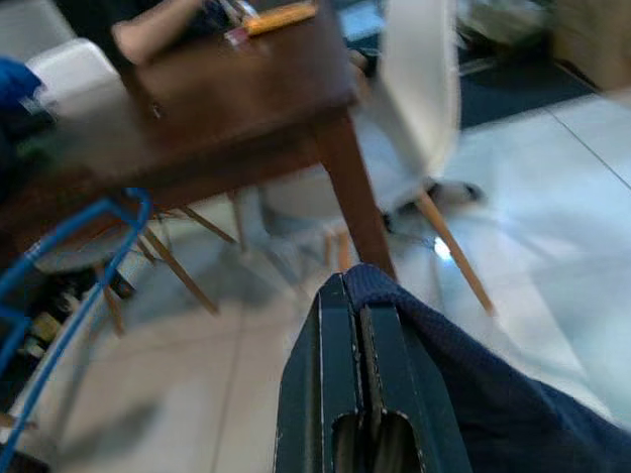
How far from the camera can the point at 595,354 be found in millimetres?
810

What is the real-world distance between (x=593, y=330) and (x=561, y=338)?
6.3 centimetres

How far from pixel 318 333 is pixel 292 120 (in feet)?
1.338

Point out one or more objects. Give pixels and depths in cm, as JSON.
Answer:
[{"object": "cloth", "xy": [466, 377], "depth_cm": 9.5}]

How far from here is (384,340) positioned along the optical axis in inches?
3.07

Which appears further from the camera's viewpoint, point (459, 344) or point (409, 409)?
point (459, 344)

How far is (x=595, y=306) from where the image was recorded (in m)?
0.877

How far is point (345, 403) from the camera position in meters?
0.068

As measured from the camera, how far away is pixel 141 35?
40.05 inches

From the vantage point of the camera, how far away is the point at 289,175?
0.504 meters

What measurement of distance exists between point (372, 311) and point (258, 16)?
36.31 inches

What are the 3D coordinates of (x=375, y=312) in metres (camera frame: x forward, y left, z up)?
(0.085, -0.012, -0.016)

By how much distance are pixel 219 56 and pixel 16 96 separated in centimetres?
35.4

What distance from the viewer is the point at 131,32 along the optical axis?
1018mm

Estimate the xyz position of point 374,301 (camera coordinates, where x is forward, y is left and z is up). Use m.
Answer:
(0.087, -0.012, -0.014)

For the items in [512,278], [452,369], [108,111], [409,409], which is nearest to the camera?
[409,409]

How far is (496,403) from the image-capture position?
0.099m

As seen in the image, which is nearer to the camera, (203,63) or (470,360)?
(470,360)
